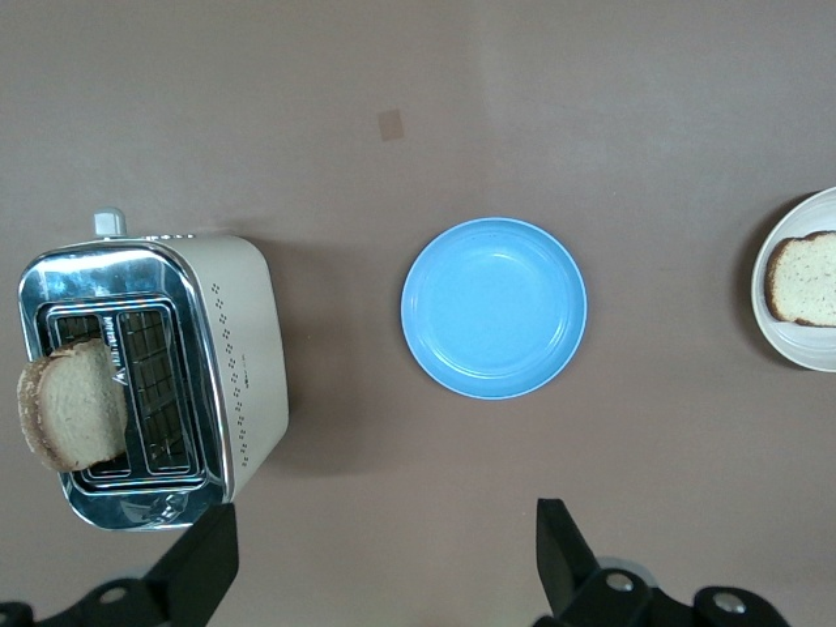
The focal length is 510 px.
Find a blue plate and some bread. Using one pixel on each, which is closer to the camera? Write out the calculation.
Blue plate: at (494, 294), depth: about 55.4 cm
Bread: at (71, 401), depth: about 39.0 cm
Depths: 39.0 < 55.4
Closer: bread
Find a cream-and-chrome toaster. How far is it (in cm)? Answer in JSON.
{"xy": [180, 306], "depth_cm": 39.5}
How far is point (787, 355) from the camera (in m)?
0.54
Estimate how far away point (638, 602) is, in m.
0.10
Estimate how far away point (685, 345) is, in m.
0.56
